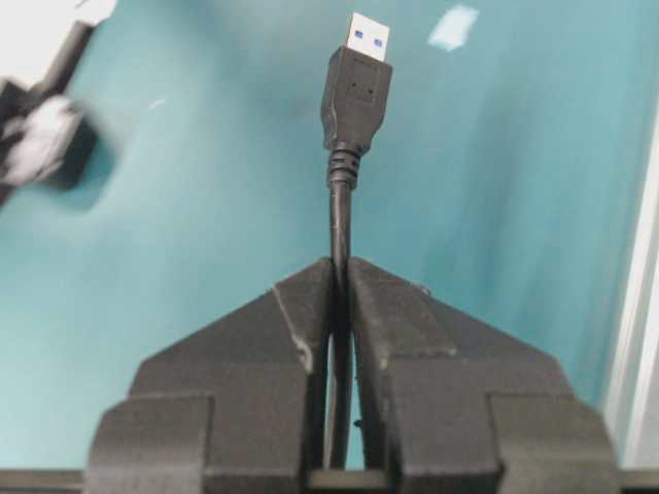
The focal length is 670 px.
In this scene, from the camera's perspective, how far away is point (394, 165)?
24.9 cm

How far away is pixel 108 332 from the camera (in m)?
0.237

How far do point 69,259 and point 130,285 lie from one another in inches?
1.00

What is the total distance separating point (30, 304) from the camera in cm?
24.1

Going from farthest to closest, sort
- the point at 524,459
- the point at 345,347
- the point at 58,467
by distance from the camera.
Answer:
1. the point at 58,467
2. the point at 345,347
3. the point at 524,459

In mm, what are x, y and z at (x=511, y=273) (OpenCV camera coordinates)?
(65, 6, 236)

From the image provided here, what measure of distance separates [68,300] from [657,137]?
8.76 inches

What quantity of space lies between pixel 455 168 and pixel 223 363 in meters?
0.172

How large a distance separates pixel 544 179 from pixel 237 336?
0.564 ft

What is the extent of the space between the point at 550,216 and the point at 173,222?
13.7cm

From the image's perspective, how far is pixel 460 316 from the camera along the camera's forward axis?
112 mm

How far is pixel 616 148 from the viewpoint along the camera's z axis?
0.803 feet

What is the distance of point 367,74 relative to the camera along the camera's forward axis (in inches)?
5.87

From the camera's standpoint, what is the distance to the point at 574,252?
0.776ft

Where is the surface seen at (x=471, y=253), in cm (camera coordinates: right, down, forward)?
(5.2, -0.1, 23.8)

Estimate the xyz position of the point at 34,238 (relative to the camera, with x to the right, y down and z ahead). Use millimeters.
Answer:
(-108, -7, 248)

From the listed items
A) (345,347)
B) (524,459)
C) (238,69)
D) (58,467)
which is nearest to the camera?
(524,459)

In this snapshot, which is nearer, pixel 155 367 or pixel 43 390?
pixel 155 367

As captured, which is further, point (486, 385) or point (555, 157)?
point (555, 157)

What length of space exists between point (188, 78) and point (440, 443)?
0.721 feet

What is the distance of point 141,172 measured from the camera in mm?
254

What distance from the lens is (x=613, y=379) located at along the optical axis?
8.68 inches

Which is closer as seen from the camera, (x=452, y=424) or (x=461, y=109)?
(x=452, y=424)
